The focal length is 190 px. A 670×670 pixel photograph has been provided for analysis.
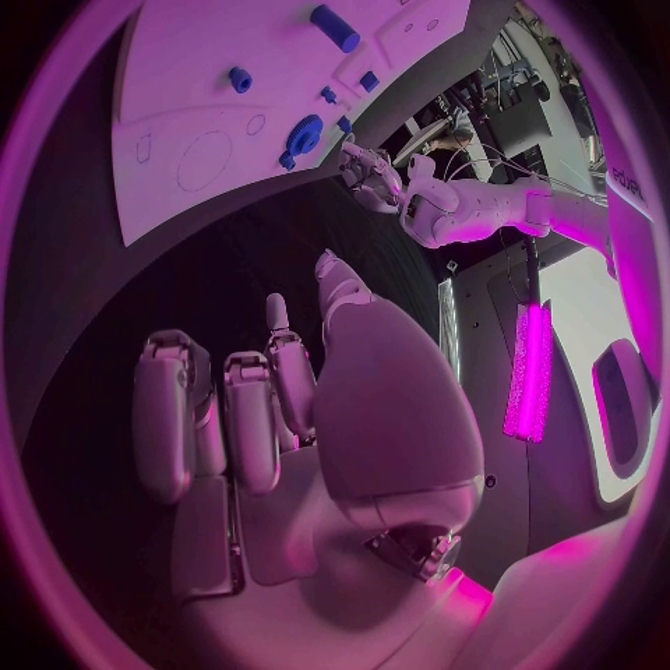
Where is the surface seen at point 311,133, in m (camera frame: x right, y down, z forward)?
(-0.025, -0.232, 0.211)

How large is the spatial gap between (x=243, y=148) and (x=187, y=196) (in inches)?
3.03

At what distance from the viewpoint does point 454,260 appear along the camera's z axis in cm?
236.5

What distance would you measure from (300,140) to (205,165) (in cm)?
14.2

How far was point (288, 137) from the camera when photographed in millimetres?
208

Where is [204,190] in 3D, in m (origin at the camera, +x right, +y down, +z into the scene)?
(-0.148, -0.137, 0.169)

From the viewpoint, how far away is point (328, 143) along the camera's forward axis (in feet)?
0.996

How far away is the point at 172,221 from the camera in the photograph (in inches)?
6.51

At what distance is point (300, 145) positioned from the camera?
8.69 inches

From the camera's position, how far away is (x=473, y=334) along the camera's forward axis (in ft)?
5.352

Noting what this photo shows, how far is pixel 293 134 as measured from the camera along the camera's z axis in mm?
202

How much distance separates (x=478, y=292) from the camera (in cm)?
189.4

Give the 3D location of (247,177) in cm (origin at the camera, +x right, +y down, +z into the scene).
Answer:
(-11.8, -18.1, 22.1)

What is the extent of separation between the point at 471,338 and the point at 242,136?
7.114ft

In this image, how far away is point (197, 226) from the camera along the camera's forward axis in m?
0.225

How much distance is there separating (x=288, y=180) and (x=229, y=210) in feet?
0.483
